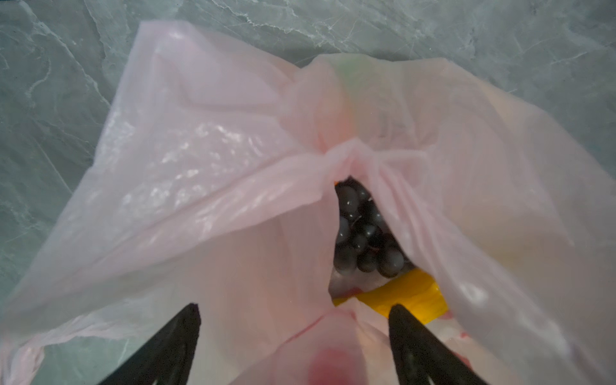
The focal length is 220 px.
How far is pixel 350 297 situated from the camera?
170mm

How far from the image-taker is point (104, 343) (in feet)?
0.59

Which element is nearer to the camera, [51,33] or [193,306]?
[193,306]

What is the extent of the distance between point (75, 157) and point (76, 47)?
10.8 centimetres

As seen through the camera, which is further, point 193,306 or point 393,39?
point 393,39

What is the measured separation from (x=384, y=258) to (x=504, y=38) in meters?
0.28

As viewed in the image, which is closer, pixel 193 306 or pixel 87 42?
pixel 193 306

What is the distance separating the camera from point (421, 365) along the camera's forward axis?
0.237 ft

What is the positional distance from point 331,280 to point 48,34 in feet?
1.17

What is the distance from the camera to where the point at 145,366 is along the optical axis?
6.1 centimetres

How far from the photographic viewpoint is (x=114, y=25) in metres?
0.22

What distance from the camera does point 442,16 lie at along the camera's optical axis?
0.790ft

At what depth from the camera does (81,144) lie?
202 millimetres

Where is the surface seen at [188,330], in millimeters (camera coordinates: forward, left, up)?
(85, 42, -50)

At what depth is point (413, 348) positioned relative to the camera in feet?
0.25

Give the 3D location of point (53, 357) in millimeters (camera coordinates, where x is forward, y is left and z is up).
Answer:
(179, 203, -128)

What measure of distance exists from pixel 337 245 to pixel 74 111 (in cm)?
27.2

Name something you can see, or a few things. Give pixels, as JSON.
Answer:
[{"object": "yellow banana", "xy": [409, 297]}]
